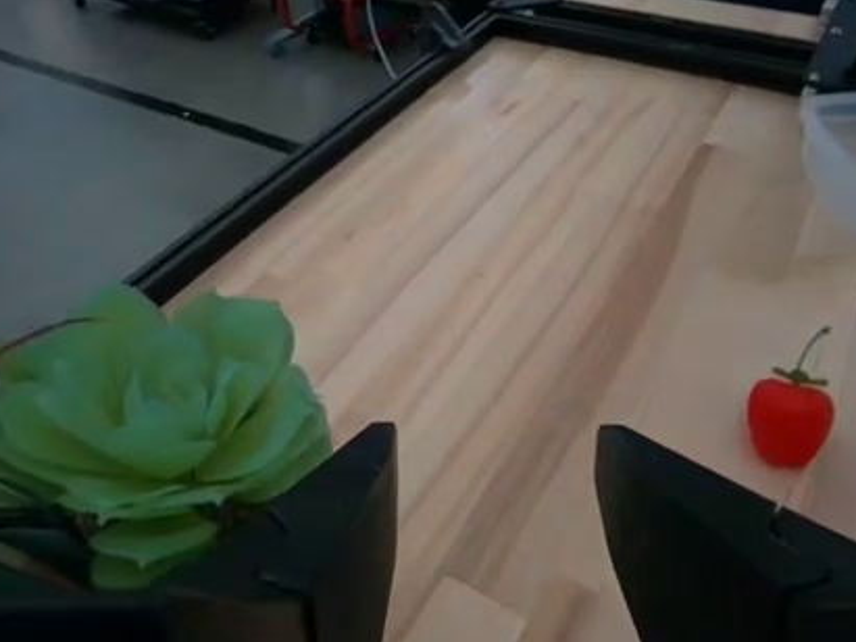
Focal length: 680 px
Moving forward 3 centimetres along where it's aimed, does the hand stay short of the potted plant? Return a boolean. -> true
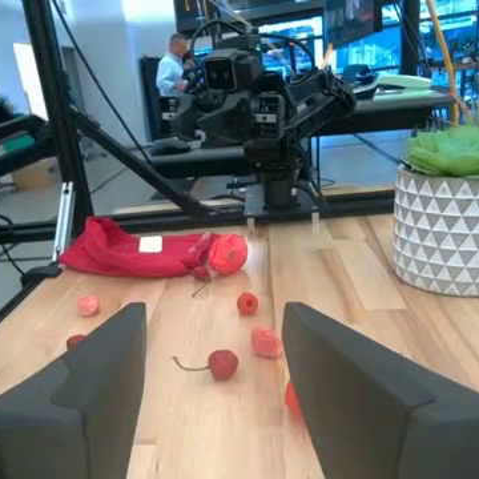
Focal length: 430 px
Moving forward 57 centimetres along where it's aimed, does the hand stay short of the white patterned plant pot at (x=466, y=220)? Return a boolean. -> false
